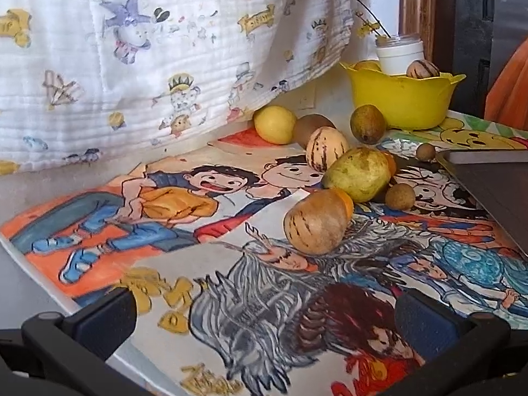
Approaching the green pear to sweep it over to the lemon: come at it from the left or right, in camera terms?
Right.

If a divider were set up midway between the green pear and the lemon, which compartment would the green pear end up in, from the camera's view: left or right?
Right.

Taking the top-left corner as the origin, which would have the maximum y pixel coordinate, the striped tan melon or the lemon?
The striped tan melon.

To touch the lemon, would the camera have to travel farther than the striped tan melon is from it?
Yes.

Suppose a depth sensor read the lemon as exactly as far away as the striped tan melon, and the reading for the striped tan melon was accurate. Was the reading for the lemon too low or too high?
Too low.

